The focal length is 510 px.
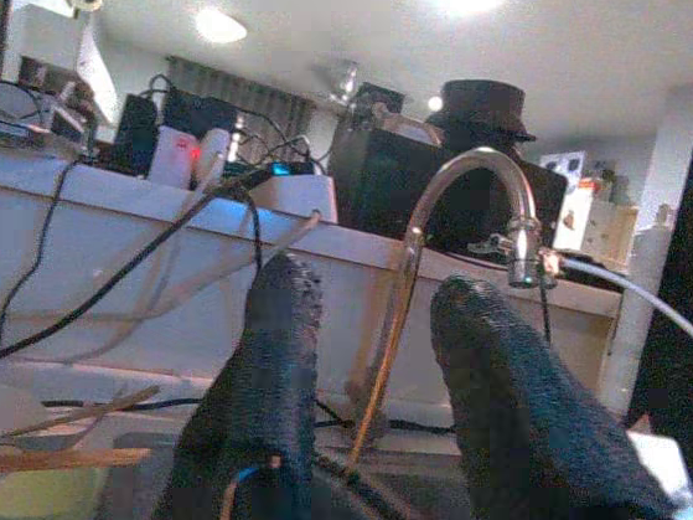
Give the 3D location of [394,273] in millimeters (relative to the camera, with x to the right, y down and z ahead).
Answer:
(55, 16, 585)

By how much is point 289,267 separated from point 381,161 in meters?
0.586

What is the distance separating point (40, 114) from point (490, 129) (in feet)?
2.372

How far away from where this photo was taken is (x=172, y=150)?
1.774 ft

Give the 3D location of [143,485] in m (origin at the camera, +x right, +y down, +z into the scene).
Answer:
(-0.161, 0.178, 0.382)

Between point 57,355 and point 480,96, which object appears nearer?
point 57,355

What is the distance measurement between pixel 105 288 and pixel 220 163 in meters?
0.174

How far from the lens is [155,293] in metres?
0.492

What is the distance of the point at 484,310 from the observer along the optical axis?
3.43 inches

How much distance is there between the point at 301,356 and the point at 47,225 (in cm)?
46.4

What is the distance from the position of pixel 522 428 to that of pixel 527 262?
0.340 meters

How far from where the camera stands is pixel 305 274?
0.329 ft

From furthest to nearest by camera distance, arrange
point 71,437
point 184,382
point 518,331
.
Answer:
point 184,382
point 71,437
point 518,331

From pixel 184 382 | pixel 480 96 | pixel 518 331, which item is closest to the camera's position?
pixel 518 331

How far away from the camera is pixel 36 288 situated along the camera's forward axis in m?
0.455

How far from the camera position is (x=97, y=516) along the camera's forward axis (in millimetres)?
333

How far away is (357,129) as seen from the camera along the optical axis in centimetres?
75.4

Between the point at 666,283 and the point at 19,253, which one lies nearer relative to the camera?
the point at 19,253

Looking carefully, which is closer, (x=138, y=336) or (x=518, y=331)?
(x=518, y=331)

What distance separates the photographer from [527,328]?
79 mm

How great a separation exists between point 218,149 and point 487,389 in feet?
1.607

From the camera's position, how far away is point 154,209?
1.582 feet

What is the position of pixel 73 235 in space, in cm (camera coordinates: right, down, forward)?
(-26.0, -2.4, 46.3)
